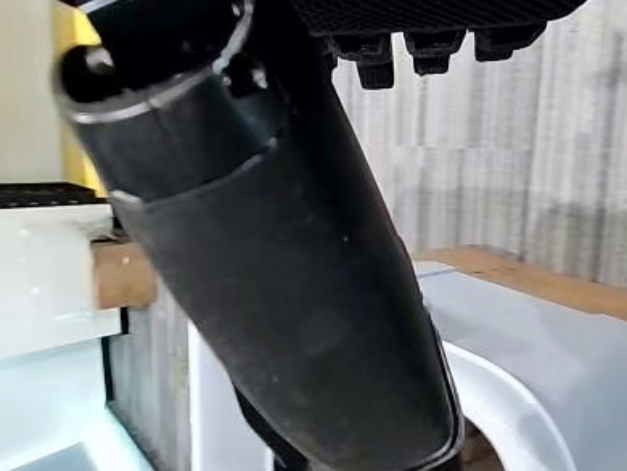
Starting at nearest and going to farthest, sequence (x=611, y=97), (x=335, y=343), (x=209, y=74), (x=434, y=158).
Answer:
(x=209, y=74), (x=335, y=343), (x=611, y=97), (x=434, y=158)

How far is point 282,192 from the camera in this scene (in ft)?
0.235

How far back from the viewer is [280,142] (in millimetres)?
69

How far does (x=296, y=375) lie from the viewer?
8.9 cm

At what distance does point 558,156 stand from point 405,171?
32.2cm

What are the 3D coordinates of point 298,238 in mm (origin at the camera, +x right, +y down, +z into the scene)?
(-2, 0, 76)

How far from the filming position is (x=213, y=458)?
0.612 m

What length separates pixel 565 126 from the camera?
0.657 m

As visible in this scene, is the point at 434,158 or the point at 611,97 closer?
the point at 611,97

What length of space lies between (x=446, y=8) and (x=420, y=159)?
863 mm

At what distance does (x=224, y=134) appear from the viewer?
0.216 ft

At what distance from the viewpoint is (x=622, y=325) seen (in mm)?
430

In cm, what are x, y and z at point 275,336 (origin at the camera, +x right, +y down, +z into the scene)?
(-0.6, 1.7, 8.5)

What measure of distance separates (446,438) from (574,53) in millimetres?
700

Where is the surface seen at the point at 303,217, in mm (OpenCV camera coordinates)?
(-1, -3, 75)

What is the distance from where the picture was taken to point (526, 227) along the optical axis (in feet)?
2.376

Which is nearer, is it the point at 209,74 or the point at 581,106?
the point at 209,74

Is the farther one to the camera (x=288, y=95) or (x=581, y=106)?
(x=581, y=106)

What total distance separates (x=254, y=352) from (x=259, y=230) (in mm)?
25

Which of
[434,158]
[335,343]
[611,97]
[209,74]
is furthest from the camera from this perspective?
[434,158]

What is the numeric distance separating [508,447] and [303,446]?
0.230 m

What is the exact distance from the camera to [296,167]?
0.071 meters

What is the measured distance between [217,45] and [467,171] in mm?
803
